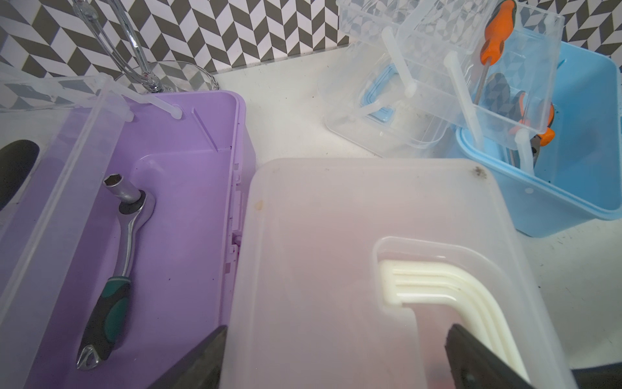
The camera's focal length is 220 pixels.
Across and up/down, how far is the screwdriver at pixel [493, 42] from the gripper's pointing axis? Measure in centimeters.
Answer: Right 19.1 cm; up 12.9 cm
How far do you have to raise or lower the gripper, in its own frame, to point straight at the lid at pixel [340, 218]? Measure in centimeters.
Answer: Up 2.6 cm
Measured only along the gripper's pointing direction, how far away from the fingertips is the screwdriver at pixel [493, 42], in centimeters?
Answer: About 23.3 cm
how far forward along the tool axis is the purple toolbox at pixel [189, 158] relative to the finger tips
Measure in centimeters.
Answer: About 20.6 cm
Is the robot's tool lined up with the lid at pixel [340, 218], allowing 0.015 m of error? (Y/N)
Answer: N
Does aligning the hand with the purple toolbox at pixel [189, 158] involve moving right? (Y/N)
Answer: N
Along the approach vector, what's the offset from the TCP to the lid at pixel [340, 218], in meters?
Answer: About 0.044 m
